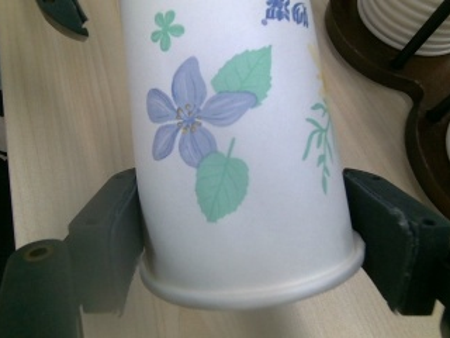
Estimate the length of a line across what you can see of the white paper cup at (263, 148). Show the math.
Physical size ≈ 4.3 cm
Edge pixels: (135, 158), (334, 143)
Size in the image = sqrt((334 - 135)^2 + (158 - 143)^2) = 200 px
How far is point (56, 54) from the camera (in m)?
0.193
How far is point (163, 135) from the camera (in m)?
0.061
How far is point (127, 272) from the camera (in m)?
0.067
